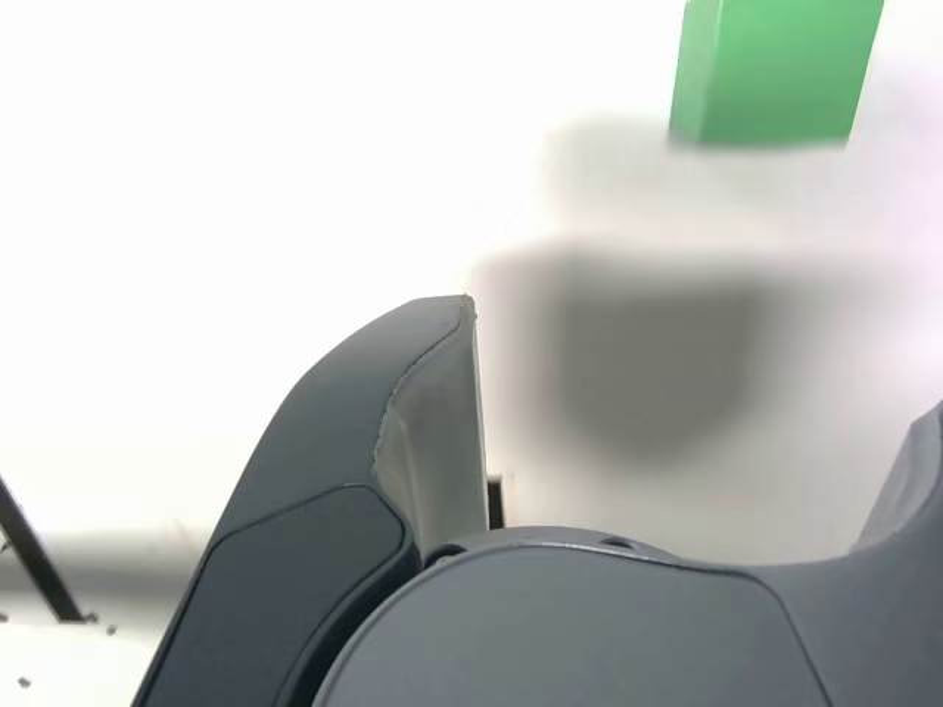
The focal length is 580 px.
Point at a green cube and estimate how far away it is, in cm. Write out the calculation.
Position in the image: (774, 67)
Endpoints: (675, 73), (865, 73)
Size in the image = 865 - 675 = 190 px
Actual size ≈ 5.1 cm
Distance = focal length · actual size / size in the image = 580 · 5.1 / 190 = 15.6 cm
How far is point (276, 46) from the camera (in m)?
0.196
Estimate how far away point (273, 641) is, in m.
0.060
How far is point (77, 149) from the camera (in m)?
0.220
